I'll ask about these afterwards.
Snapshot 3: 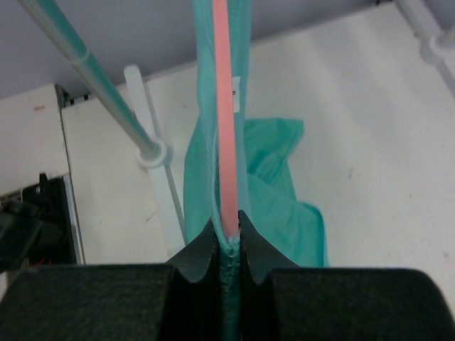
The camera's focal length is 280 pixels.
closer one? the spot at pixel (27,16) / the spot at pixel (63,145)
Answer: Measured from the camera, the closer of the spot at pixel (27,16) and the spot at pixel (63,145) is the spot at pixel (27,16).
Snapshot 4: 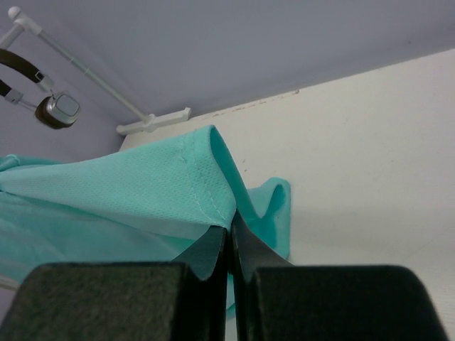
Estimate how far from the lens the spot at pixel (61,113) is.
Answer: The spot at pixel (61,113) sits 64.5 cm from the camera.
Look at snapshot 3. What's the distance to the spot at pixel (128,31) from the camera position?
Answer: From where the picture was taken, the spot at pixel (128,31) is about 48.4 cm away.
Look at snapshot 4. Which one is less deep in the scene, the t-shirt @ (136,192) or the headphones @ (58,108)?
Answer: Of the t-shirt @ (136,192) and the headphones @ (58,108), the shallower in depth is the t-shirt.
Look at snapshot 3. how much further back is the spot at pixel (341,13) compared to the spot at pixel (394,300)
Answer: The spot at pixel (341,13) is farther from the camera than the spot at pixel (394,300) by 55.1 cm.
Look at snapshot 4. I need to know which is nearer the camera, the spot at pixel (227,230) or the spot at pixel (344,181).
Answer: Between the spot at pixel (227,230) and the spot at pixel (344,181), the one closer to the camera is the spot at pixel (227,230).
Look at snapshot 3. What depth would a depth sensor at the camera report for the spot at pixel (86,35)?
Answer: Measured from the camera, the spot at pixel (86,35) is 46.7 cm away.
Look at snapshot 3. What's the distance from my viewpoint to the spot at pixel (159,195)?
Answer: The spot at pixel (159,195) lies at roughly 45.6 cm from the camera.
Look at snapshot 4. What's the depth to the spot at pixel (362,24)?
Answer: The spot at pixel (362,24) appears at a camera distance of 51.7 cm.
